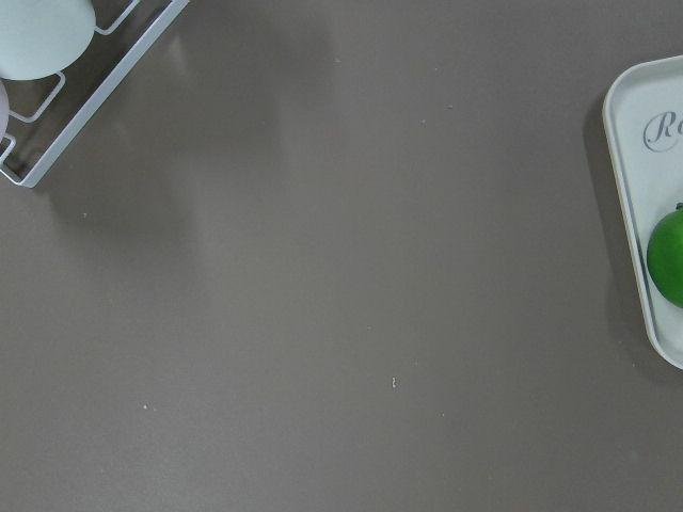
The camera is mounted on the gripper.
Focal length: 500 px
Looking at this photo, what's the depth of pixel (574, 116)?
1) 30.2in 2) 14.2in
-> 2
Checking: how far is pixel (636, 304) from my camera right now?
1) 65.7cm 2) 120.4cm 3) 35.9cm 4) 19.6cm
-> 3
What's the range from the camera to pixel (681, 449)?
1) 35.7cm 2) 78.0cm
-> 1
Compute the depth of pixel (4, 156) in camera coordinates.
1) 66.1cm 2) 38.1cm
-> 2
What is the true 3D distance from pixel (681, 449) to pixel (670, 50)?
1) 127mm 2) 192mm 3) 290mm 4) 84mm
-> 3
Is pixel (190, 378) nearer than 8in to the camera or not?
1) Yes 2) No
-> 2
